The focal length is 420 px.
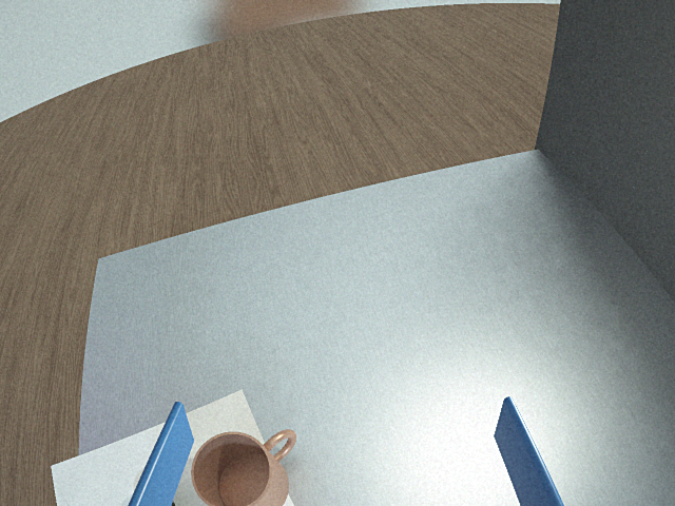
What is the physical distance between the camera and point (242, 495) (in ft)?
1.39

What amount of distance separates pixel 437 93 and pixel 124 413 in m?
2.59

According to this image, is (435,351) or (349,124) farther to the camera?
(349,124)

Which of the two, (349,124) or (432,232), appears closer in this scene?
(432,232)

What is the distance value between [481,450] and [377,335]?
211 millimetres

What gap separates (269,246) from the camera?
0.70 meters

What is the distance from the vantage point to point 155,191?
6.929ft

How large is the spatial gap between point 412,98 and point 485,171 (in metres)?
1.93

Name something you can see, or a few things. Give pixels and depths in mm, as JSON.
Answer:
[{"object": "mug", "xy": [242, 470], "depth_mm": 446}]

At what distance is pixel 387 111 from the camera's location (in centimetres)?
242.4

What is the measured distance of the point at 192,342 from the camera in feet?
1.91

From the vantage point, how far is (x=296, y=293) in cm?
62.8

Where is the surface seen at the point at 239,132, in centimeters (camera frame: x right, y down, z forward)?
(-59.6, -73.8, 242.5)

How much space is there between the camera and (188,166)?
2.24m

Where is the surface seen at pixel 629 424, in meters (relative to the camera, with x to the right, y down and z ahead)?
(0.384, 0.226, 0.422)

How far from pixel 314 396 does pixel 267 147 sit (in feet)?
6.43

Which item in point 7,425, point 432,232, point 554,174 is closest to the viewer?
point 432,232

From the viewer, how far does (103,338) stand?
0.60 meters
